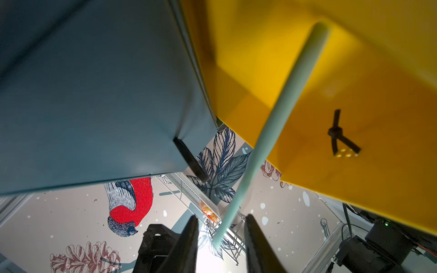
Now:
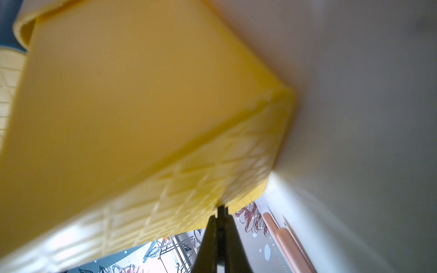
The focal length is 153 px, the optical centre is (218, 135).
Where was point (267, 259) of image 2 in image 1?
[308, 205]
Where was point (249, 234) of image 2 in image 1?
[286, 188]
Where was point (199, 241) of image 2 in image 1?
[241, 213]
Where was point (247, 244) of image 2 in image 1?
[286, 199]
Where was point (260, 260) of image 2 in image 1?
[303, 208]
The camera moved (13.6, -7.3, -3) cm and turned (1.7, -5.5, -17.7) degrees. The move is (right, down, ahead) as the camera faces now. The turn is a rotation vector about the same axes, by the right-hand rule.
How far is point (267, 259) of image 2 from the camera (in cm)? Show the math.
In image 1: (308, 205)
Lens distortion: small, but non-square pixels can throw off triangulation
Depth ≈ 64.7 cm
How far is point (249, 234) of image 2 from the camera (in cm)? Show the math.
In image 1: (286, 188)
Lens distortion: small, but non-square pixels can throw off triangulation
Depth ≈ 64.8 cm
